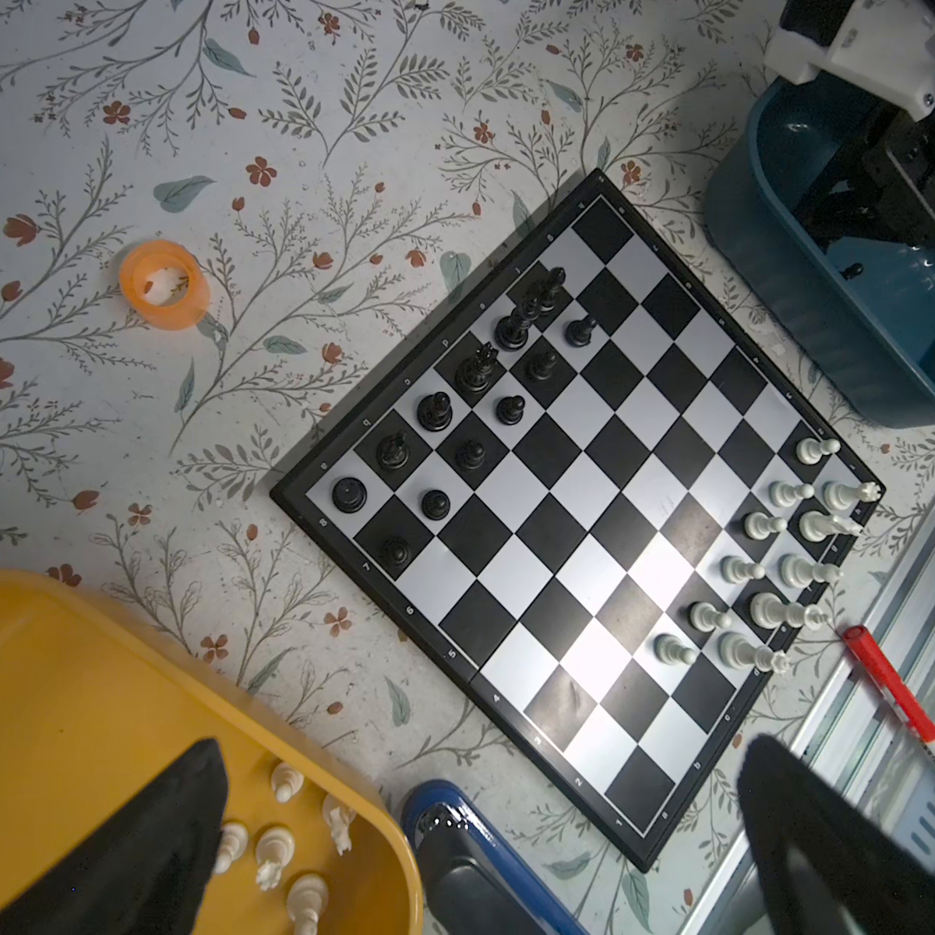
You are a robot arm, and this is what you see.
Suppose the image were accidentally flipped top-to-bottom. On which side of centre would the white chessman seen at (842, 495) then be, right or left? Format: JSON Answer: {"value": "right"}
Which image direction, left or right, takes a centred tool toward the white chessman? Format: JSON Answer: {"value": "right"}
